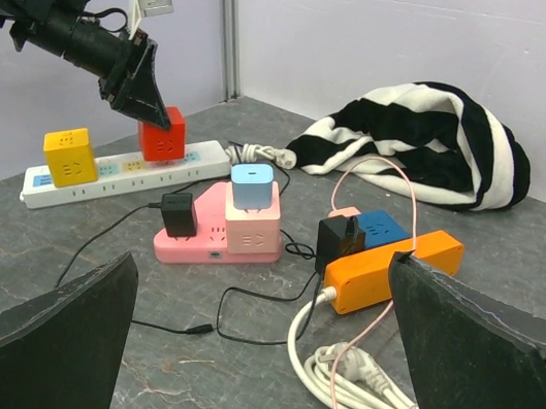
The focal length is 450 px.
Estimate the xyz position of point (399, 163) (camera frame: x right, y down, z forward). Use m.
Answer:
(0.192, -0.062, 0.679)

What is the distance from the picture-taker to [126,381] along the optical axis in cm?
39.8

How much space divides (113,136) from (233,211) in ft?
1.730

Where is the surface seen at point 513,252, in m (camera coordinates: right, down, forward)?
(0.304, 0.061, 0.564)

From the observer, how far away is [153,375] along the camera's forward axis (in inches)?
15.89

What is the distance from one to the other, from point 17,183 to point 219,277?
1.296 feet

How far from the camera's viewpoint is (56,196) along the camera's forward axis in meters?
0.627

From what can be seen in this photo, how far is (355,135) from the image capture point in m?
0.740

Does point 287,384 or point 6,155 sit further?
point 6,155

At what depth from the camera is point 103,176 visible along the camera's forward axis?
0.648 metres

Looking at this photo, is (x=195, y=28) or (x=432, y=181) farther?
(x=195, y=28)

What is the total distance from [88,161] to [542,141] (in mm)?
661

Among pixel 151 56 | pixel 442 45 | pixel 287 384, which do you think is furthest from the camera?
pixel 442 45

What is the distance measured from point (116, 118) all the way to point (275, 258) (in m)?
0.536

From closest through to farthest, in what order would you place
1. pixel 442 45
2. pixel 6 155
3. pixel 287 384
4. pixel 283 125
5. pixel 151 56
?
pixel 287 384
pixel 151 56
pixel 442 45
pixel 6 155
pixel 283 125

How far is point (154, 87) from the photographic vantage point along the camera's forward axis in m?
0.582

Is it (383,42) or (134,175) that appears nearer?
(134,175)

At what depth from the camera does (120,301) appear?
13.0 centimetres

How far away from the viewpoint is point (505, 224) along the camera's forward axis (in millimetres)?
616

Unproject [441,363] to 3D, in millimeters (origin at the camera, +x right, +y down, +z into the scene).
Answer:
(40, 38, 106)

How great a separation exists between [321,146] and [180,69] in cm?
41.6

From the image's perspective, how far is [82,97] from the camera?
82.6 cm

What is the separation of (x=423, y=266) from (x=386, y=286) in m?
0.353
